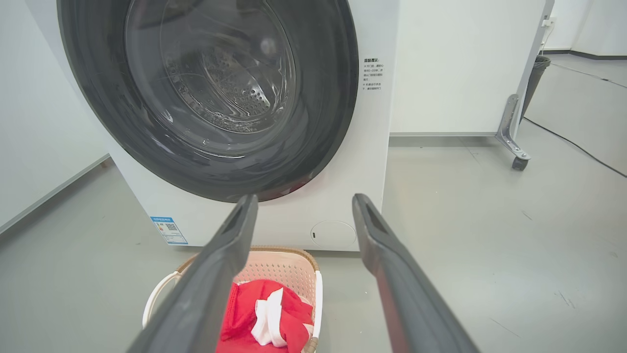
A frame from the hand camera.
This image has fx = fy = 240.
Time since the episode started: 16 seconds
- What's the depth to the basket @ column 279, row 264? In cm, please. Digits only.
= 53.0
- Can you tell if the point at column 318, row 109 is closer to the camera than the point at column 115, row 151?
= Yes
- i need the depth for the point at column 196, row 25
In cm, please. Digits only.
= 40.3
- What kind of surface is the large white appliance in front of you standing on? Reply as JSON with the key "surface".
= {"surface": "grey floor"}
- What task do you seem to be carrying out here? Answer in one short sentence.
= I seem to be doing laundry with a washing machine.
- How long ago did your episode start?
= 16 seconds ago
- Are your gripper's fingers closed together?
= No, they're apart.
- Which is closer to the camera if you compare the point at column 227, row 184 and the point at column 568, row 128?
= point at column 227, row 184
